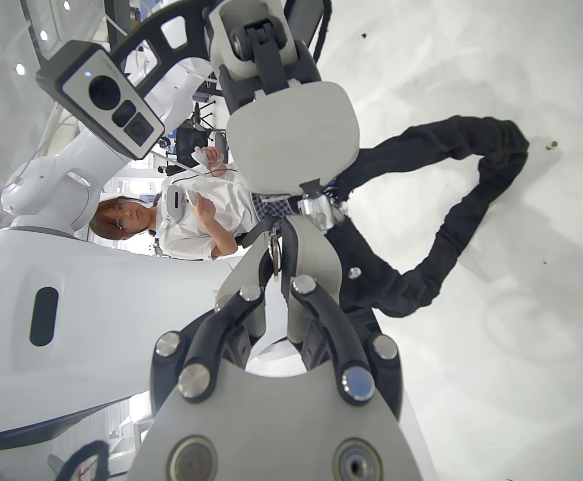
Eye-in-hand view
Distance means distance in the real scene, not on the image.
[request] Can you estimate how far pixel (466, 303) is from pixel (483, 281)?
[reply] Approximately 1.3 inches.
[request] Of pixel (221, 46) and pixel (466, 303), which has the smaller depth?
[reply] Pixel (221, 46).
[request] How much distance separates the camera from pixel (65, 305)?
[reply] Approximately 10.5 inches.
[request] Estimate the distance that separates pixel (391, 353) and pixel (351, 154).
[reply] Approximately 3.0 inches.
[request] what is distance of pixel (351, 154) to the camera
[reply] Approximately 3.7 inches.
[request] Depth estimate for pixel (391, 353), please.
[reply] Approximately 2.6 inches.
